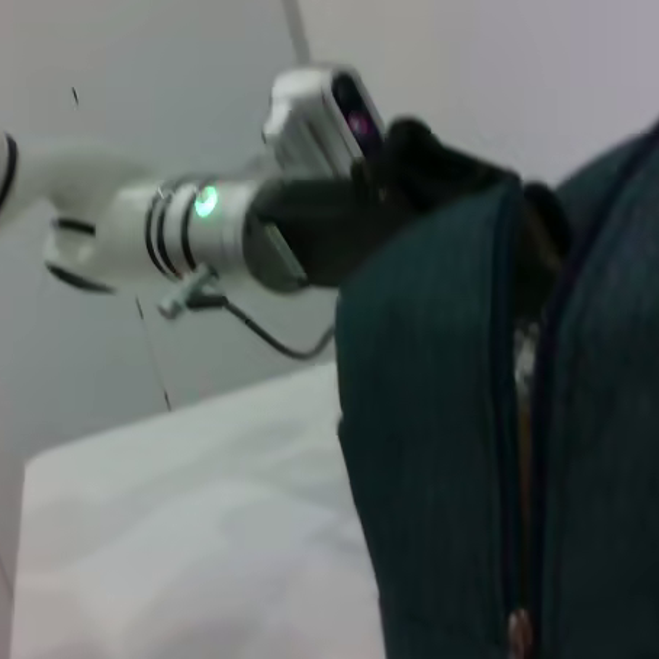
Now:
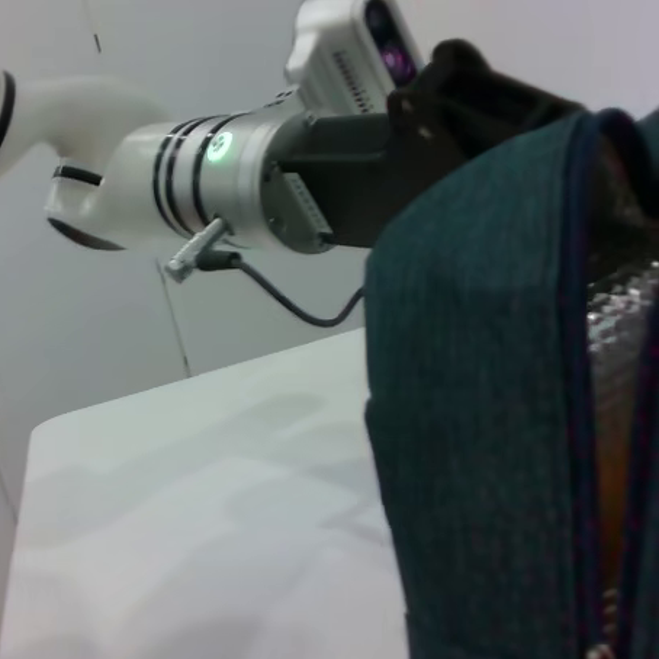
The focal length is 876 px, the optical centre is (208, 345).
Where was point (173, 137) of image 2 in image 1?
[163, 193]
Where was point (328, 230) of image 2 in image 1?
[303, 274]
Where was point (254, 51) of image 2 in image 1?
[229, 102]
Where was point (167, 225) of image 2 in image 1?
[158, 270]
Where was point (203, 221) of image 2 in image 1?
[192, 266]
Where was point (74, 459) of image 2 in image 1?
[70, 488]
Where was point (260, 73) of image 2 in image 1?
[235, 122]
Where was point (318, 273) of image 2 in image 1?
[294, 311]
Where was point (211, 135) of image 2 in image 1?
[197, 191]
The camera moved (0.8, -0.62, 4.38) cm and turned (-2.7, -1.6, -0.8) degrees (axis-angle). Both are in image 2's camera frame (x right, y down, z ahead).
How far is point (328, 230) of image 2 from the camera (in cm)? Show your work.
In image 1: (303, 274)
Lens distortion: small
With the camera's turn undone = (303, 274) rotated by (2.7, 1.6, 0.8) degrees = (330, 233)
Shift in y = 233 - 230 = 3 px, too small to triangulate
Depth by eye ≈ 36.7 cm
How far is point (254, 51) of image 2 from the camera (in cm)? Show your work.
In image 1: (229, 102)
Lens distortion: small
With the camera's turn undone = (229, 102) rotated by (2.7, 1.6, 0.8) degrees = (258, 57)
Shift in y = 57 - 51 = 6 px, too small to triangulate
Depth by eye ≈ 137.0 cm
